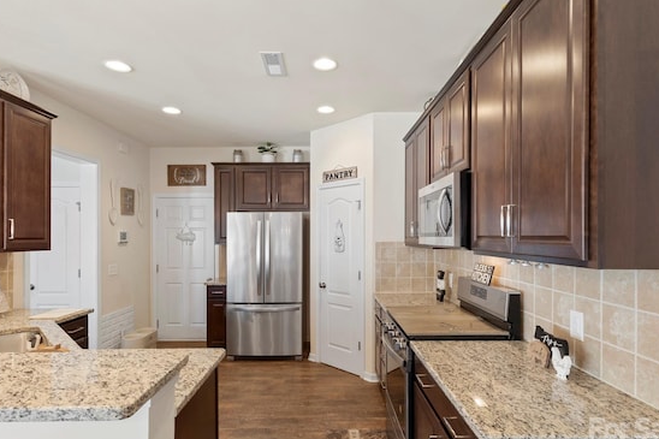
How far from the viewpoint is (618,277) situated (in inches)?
55.4

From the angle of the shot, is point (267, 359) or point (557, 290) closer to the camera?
point (557, 290)

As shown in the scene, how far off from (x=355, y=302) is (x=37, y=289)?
3.64m

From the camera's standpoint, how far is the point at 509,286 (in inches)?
91.8

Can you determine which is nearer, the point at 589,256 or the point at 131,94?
the point at 589,256

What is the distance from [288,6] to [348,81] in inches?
43.5

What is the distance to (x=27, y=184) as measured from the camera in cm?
286

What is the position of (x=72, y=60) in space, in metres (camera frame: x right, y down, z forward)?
(-1.80, -1.11, 2.82)

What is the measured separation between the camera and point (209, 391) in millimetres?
1625

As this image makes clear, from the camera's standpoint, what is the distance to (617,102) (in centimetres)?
111

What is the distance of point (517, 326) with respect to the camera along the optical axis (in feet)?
7.00

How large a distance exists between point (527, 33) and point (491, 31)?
32 cm

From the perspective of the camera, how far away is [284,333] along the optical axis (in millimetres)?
4683

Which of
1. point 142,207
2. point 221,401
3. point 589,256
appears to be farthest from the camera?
point 142,207

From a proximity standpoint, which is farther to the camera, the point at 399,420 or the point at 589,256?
the point at 399,420

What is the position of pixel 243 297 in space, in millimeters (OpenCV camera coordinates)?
(-1027, 938, 4723)

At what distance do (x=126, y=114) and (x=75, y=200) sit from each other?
50.0 inches

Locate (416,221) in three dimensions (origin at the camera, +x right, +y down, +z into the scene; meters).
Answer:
(0.71, 0.02, 3.24)

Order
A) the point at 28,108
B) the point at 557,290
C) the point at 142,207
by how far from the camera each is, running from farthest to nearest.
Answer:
1. the point at 142,207
2. the point at 28,108
3. the point at 557,290

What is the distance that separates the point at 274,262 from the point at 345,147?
1583mm

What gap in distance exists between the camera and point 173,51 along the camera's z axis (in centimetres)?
269

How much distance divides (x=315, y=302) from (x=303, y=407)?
1435 millimetres

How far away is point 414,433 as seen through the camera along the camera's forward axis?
2104mm
